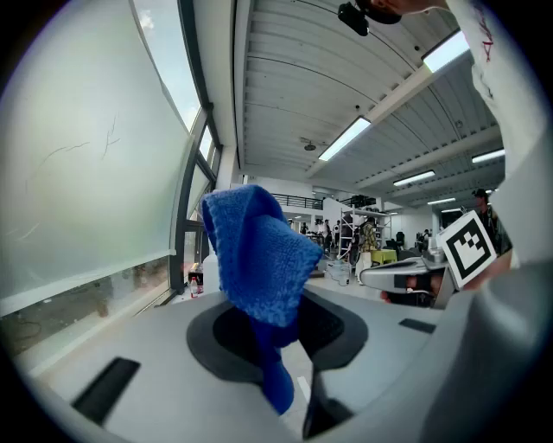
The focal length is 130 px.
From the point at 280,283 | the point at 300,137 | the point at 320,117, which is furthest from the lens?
the point at 300,137

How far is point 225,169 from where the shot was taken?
2.074m

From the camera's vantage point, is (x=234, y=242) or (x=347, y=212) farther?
(x=347, y=212)

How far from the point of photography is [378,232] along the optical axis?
382.0 centimetres

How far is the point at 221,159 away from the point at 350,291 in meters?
3.417

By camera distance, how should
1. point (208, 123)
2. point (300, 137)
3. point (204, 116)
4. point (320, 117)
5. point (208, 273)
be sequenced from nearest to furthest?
point (208, 273)
point (204, 116)
point (208, 123)
point (320, 117)
point (300, 137)

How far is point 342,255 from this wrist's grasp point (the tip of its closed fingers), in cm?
431.0

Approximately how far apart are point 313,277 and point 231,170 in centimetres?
285.8

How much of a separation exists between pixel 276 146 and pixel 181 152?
200.8cm

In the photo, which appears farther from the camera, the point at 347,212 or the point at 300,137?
the point at 347,212

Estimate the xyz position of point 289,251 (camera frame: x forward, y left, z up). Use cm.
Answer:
(7.3, -0.7, -1.7)

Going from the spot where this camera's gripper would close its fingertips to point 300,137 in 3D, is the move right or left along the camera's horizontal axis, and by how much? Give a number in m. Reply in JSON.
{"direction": "right", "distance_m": 0.431}

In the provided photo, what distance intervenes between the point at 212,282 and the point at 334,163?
133.90 inches

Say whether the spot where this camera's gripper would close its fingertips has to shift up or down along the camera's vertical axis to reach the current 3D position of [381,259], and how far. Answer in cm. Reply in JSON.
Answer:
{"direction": "down", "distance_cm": 73.9}

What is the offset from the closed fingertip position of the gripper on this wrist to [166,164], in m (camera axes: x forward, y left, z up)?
(0.727, 0.918, 0.522)

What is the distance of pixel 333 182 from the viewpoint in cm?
381.7

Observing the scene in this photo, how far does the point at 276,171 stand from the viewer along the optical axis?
11.421 feet

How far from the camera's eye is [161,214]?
2.862ft

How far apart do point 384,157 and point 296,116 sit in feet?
7.257

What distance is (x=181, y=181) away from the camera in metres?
1.070

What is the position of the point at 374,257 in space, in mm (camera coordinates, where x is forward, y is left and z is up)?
(2447, -2161, -792)

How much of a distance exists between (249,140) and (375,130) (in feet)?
7.723

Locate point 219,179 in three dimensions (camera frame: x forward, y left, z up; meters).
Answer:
(2.045, 0.959, 0.711)

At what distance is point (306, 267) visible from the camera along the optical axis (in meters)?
0.068

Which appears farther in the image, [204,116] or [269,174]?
[269,174]

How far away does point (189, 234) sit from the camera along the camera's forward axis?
152.3cm

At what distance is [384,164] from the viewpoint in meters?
2.561
